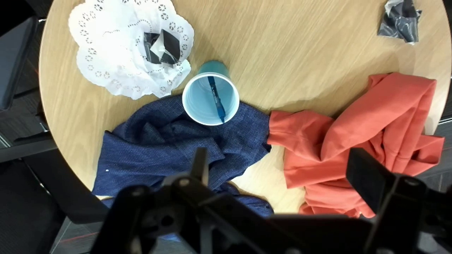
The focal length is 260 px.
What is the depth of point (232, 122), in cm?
60.5
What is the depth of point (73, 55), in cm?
51.4
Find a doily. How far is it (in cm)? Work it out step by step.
Position in the image: (105, 46)
Opposite edges: (77, 49), (191, 49)
Apparent size = 191 - 77 = 114 px
Physical size ≈ 21.6 cm
Distance = focal length × physical size / apparent size = 260 × 21.6 / 114 = 49.3 cm
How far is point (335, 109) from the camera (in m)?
0.602
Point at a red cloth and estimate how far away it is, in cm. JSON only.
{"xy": [343, 134], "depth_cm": 55.1}
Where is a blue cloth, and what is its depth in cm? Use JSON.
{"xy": [169, 147], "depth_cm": 55.8}
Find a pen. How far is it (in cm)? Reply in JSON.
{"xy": [216, 96], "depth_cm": 47.7}
